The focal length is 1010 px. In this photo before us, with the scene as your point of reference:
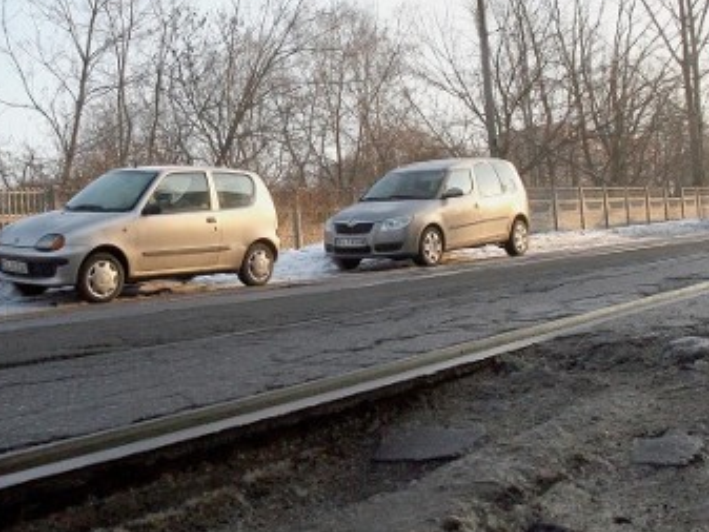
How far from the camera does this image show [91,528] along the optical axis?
9.43 ft

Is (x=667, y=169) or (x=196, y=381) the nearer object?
(x=196, y=381)

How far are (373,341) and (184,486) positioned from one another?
3.03 metres

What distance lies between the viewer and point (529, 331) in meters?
6.18

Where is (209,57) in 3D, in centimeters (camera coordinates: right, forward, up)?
(-355, 2500, 509)

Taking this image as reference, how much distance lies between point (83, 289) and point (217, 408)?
8.21m

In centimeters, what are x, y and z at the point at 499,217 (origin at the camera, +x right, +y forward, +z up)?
(257, 1793, 86)

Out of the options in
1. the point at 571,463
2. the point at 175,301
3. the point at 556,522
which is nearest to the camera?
the point at 556,522

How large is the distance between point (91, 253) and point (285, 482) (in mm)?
8950

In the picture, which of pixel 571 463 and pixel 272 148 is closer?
pixel 571 463

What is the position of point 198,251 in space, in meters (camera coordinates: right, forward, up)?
(-2.02, 13.16, 0.19)

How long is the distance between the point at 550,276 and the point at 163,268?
482 centimetres

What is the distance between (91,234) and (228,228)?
2.23 metres

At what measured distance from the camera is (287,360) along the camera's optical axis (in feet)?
18.0

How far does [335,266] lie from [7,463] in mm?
13878

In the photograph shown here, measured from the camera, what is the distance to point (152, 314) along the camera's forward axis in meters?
8.85

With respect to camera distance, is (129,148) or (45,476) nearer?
(45,476)

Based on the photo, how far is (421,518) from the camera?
9.03ft

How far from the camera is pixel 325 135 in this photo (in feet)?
145

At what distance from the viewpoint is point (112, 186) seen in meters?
12.9

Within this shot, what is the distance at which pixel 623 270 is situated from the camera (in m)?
11.4

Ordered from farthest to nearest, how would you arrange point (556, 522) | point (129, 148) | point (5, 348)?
1. point (129, 148)
2. point (5, 348)
3. point (556, 522)

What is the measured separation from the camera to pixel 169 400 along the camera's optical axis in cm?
434
